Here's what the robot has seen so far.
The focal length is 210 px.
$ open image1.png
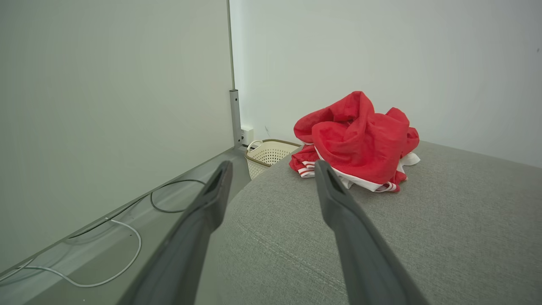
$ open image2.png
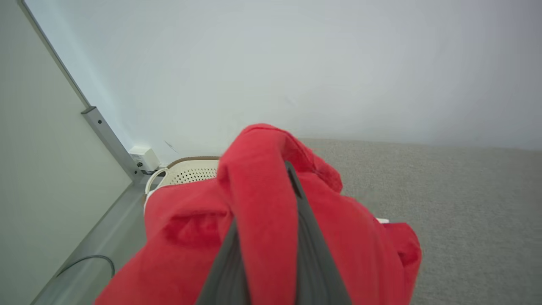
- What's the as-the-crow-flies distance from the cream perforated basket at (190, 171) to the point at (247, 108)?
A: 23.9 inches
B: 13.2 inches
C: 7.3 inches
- B
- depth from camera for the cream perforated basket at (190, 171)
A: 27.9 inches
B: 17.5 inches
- A
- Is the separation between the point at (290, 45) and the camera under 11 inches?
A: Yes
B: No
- B
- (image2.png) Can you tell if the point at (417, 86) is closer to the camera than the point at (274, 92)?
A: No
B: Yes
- B
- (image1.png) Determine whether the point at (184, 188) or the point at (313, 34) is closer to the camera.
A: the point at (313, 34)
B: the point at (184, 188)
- A
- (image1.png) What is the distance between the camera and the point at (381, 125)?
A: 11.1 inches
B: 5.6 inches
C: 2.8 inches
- A
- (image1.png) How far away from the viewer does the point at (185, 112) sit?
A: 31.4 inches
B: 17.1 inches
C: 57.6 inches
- A
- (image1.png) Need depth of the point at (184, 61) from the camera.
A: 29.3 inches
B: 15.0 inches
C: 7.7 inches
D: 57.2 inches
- A
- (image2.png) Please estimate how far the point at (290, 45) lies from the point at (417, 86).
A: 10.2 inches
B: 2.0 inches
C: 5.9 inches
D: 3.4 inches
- A
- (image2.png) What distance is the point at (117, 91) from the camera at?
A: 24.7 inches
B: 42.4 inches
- A
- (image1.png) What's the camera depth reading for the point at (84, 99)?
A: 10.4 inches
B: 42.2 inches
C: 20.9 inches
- C
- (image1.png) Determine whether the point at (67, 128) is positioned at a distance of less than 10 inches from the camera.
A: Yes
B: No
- B
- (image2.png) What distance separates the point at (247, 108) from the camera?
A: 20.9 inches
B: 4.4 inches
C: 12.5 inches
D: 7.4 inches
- A
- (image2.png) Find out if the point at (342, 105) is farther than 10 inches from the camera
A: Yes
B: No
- A
